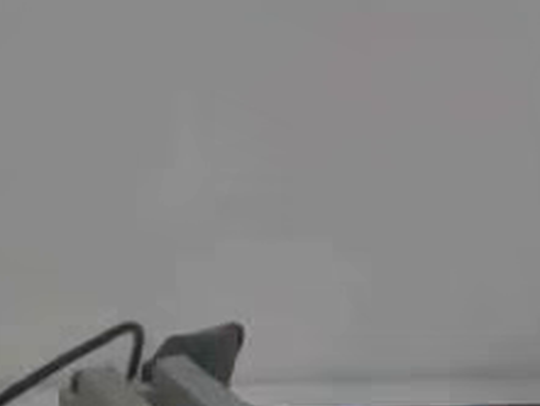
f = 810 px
In this image, the depth of point (223, 20) is roughly 56.6 centimeters.
The z-distance from the camera to point (28, 182) is 59.6 centimeters.
The image puts point (487, 358) at a depth of 58.0 centimeters.
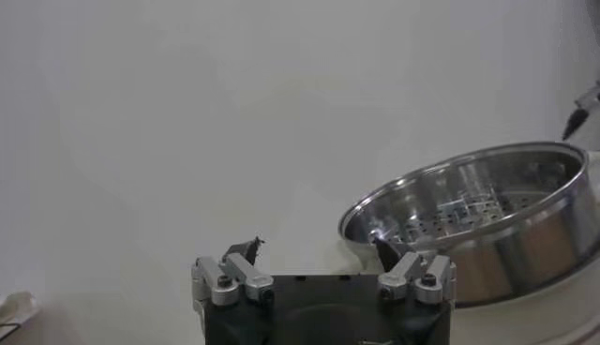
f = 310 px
In this image, the depth of point (91, 152) is roughly 61.1 centimeters.
The z-distance from the camera to point (457, 20) is 70.3 centimeters.
The image puts point (538, 258) at a depth of 26.2 centimeters.
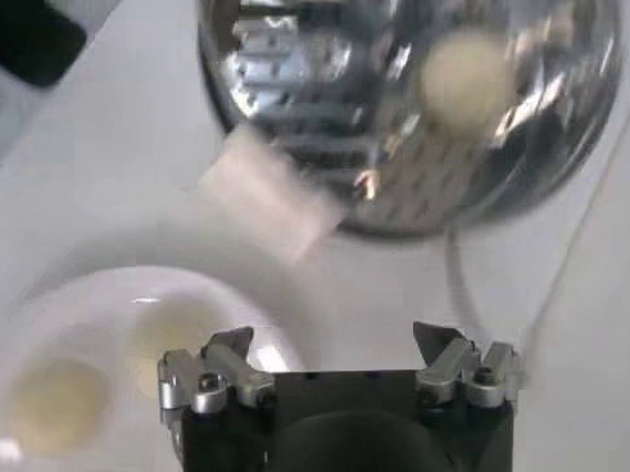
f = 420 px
In this image, the depth of point (585, 386) is roughly 50.6 centimeters.
The z-distance from the camera to point (110, 117) is 43.1 centimeters.
The image puts point (93, 248) at a depth of 41.8 centimeters.
